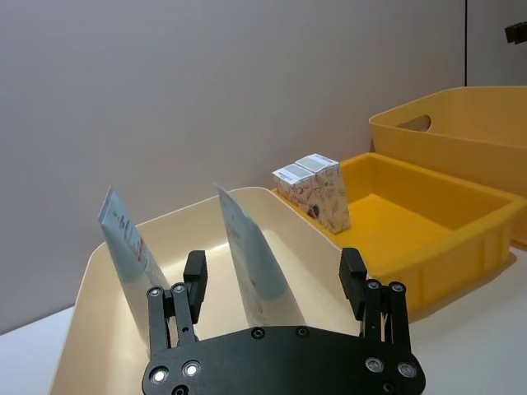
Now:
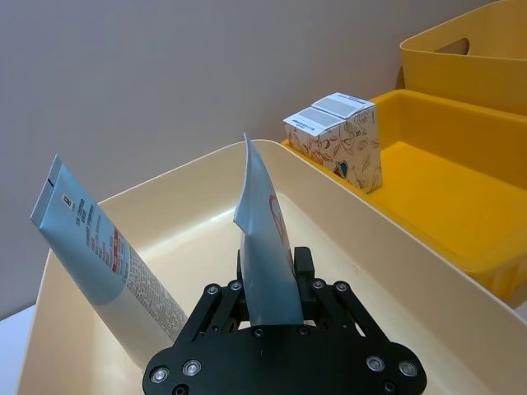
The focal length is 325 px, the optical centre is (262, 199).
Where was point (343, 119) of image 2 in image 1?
[314, 173]
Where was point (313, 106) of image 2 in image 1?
[295, 163]
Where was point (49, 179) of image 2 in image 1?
[107, 199]
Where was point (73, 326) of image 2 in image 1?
[100, 315]
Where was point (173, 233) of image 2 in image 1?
[182, 257]
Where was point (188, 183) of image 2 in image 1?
[197, 218]
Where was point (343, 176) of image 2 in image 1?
[316, 217]
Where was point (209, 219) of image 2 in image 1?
[212, 248]
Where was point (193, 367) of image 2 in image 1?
on the gripper
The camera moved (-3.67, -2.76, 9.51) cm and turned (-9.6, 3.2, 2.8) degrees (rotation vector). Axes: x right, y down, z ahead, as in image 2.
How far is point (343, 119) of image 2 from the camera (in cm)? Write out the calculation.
Same point in image 1: (314, 173)
Lens distortion: small
Without the rotation = (314, 173) rotated by (9.6, -3.2, -2.8) degrees = (294, 115)
Parallax in x = 294 − 343 = -49 px
Pixels from centre = 294 − 262 = 32 px
Depth = (focal length × move right − pixels from centre × move ahead) ÷ parallax = (325 × (-3.67) − 32 × 9.51) ÷ (-49) = (-1192.75 − 304.32) ÷ (-49) = -1497.07 ÷ (-49) = 30.6 cm
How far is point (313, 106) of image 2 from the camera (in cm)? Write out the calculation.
Same point in image 1: (295, 163)
Lens distortion: small
Without the rotation = (295, 163) rotated by (9.6, -3.2, -2.8) degrees = (274, 105)
Parallax in x = 274 − 313 = -39 px
Pixels from centre = 274 − 262 = 12 px
Depth = (focal length × move right − pixels from centre × move ahead) ÷ parallax = (325 × (-3.67) − 12 × 9.51) ÷ (-39) = (-1192.75 − 114.12) ÷ (-39) = -1306.87 ÷ (-39) = 33.5 cm
